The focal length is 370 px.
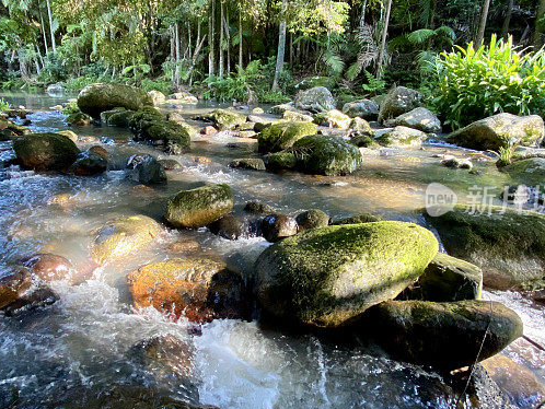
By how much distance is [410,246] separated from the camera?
135 inches

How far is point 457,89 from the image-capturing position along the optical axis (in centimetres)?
1197

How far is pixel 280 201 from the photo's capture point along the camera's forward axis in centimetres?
577

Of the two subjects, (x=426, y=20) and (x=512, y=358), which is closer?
(x=512, y=358)

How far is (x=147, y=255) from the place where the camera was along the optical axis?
397cm

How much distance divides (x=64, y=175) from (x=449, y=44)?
20988 mm

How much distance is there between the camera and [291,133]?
8860mm

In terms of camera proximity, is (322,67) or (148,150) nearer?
(148,150)

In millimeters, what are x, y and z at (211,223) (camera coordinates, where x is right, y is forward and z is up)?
(-813, 4805, -246)

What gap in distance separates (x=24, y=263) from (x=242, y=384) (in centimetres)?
248

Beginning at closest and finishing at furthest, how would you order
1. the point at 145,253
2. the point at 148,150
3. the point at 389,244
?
the point at 389,244 < the point at 145,253 < the point at 148,150

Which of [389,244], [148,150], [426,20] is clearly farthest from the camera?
[426,20]

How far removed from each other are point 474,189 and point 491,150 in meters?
3.59

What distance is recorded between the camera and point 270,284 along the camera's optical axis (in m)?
3.25

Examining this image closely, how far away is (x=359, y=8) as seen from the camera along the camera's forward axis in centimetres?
2409

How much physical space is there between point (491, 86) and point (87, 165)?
1092 centimetres

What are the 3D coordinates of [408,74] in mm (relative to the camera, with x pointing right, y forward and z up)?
(6939, 20323, 6772)

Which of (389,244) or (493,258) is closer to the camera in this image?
(389,244)

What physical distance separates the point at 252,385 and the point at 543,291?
10.7 ft

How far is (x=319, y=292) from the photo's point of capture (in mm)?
3063

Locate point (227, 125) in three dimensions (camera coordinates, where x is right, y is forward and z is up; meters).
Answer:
(-1.55, 12.18, 2.62)

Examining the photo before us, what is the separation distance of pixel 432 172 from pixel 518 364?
5.27 metres

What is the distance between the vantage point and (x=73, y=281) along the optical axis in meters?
3.46
